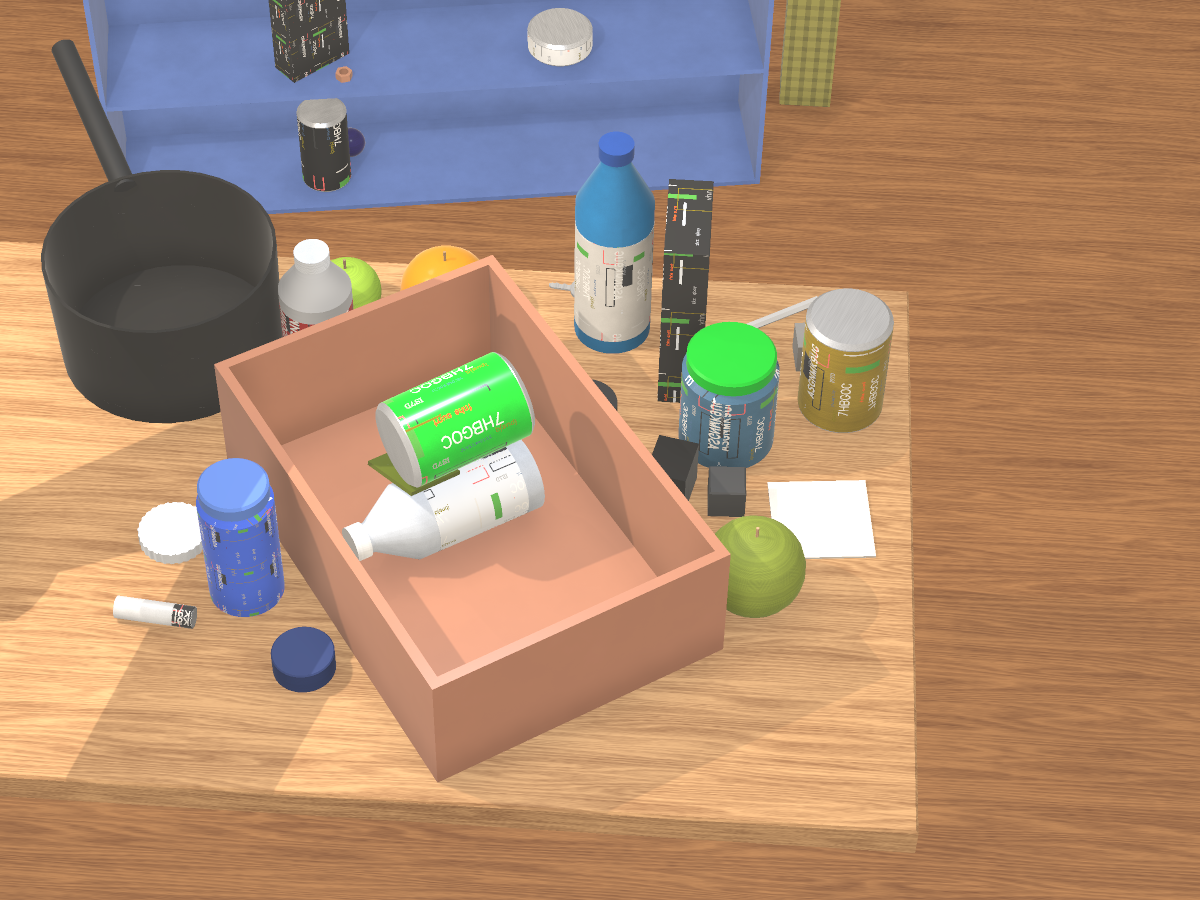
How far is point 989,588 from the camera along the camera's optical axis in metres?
3.14

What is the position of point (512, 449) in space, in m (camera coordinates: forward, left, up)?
(2.170, 0.072, 0.000)

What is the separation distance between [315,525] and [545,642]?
0.22 meters

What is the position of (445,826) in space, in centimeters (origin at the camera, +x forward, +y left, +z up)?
(290.7, 17.0, -41.5)

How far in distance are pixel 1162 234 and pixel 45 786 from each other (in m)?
2.00

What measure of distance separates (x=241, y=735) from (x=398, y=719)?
0.12 m

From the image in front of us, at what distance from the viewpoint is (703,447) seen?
7.310 feet

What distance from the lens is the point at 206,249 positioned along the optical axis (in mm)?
2383

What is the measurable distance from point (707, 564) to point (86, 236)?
0.67 m

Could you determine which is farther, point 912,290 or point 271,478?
point 912,290

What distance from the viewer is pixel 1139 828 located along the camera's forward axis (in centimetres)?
291.8

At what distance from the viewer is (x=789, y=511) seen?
2218 millimetres

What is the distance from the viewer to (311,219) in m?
3.55

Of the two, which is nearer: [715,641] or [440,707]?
[440,707]

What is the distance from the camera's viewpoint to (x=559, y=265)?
349.5 centimetres

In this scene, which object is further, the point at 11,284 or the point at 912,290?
the point at 912,290

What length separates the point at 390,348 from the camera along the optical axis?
88.48 inches
